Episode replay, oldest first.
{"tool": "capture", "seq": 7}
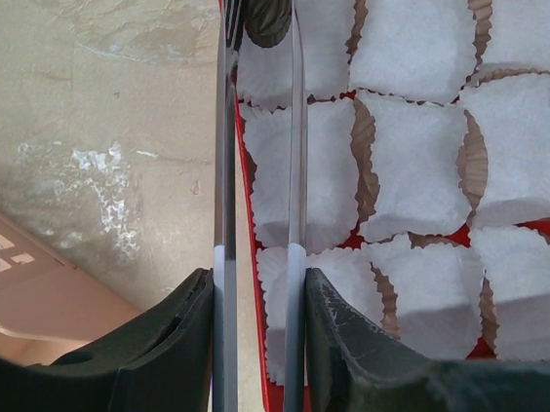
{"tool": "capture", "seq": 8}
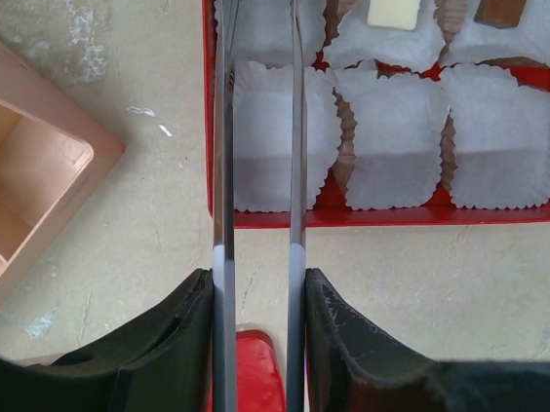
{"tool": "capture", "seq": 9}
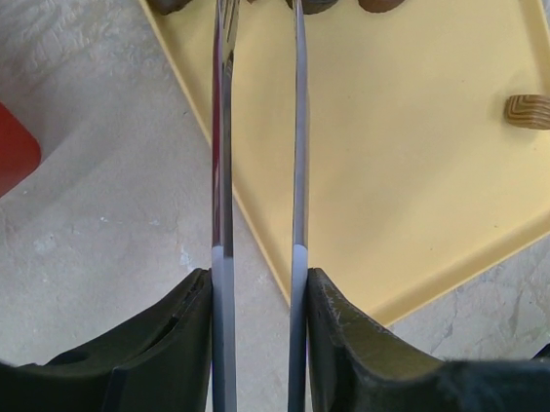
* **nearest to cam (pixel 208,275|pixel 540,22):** pixel 208,275
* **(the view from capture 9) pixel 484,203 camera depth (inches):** 11.0
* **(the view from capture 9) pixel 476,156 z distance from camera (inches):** 10.7
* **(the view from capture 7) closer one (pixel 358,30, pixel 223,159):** pixel 223,159
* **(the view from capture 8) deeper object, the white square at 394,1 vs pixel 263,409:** pixel 263,409
